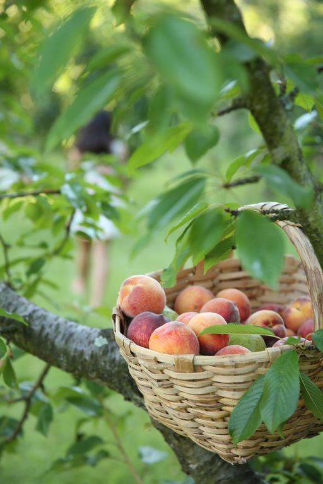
Q: How wide is the green leaf at pixel (184, 60), so I know how far to open the claw? Tell me briefly.
A: Close to 49 mm.
Q: The green leaf at pixel (184, 60) and the peach at pixel (174, 339): which of them is farther from the lens? Answer in a sentence.
A: The peach is further.
Q: Let me know the length of the peach at pixel (174, 339). Tell me briefly.
A: Looks like 65 mm.
Q: Compute the real length of the green leaf at pixel (184, 60). Answer in a sentence.
A: It measures roughly 86 mm.
